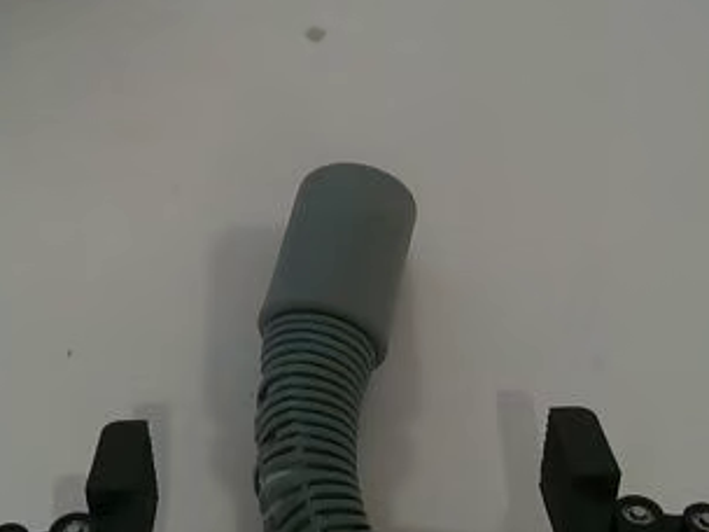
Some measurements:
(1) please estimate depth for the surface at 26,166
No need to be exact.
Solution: Depth: 24 cm.
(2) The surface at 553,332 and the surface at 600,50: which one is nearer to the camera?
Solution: Pretty sure it's the surface at 553,332.
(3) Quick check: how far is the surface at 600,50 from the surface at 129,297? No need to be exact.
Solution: Approximately 15 cm.
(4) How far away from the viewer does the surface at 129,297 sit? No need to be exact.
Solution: Somewhere near 22 cm.
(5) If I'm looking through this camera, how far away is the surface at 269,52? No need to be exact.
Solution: It's about 27 cm away.
